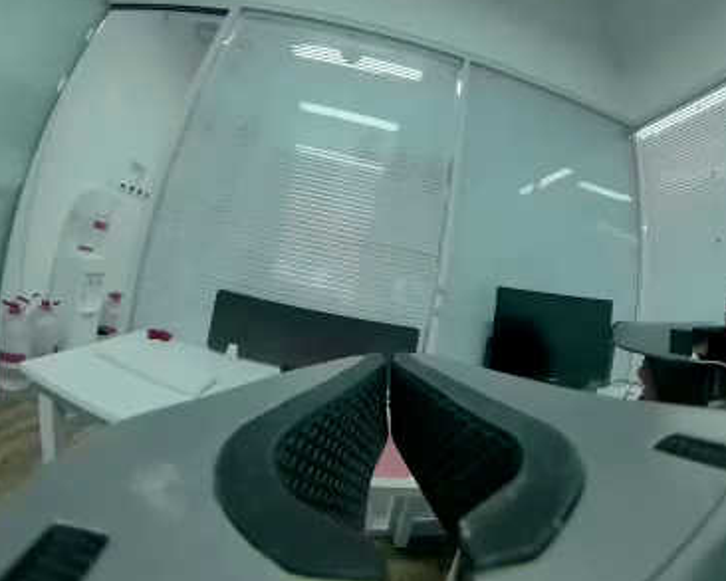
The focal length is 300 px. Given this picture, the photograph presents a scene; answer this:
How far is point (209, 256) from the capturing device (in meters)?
1.12

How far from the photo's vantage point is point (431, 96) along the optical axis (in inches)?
46.62

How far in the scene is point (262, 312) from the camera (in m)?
1.12

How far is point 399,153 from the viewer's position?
1.19 metres

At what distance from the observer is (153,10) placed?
1003 millimetres

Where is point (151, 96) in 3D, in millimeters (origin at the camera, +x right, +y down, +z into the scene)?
(-1080, -891, 1107)

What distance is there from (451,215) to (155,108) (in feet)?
4.98

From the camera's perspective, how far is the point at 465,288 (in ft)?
4.08

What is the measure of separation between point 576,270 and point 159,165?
1.99 meters

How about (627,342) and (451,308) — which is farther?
(451,308)

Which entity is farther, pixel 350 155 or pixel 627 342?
pixel 350 155

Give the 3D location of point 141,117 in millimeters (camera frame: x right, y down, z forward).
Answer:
(-1119, -778, 1128)

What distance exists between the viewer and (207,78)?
1053 millimetres

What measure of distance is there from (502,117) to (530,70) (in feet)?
1.40

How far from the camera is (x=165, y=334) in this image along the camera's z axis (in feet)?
3.50

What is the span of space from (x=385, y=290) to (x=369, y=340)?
0.669 feet

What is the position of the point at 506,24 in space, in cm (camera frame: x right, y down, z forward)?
(85.1, -150.2, 118.0)

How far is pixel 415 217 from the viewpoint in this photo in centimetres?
121.1

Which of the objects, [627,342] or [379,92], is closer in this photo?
[627,342]

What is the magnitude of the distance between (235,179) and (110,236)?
157.7 centimetres

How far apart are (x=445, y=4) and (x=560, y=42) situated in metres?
0.82
